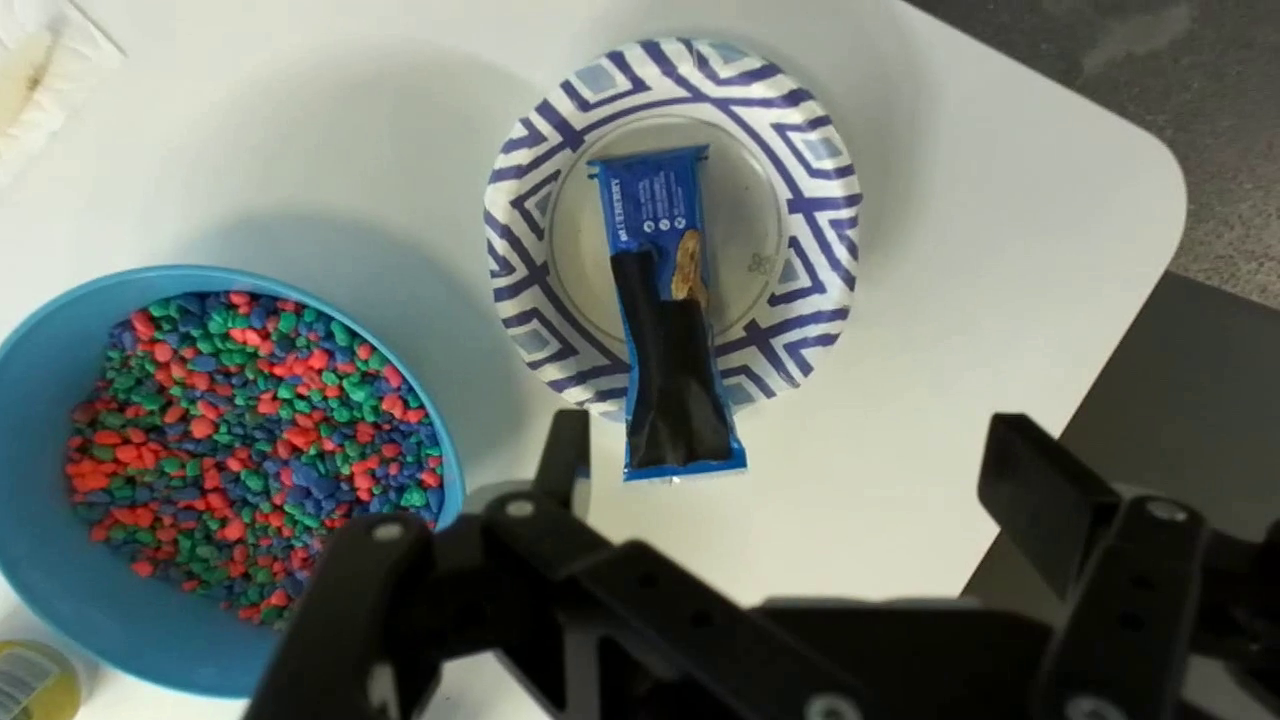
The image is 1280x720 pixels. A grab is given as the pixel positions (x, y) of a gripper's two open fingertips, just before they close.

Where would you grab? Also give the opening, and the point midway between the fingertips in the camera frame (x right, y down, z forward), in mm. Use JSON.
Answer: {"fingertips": [[586, 301], [734, 214]], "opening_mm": 70, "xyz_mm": [6, -43, 300]}

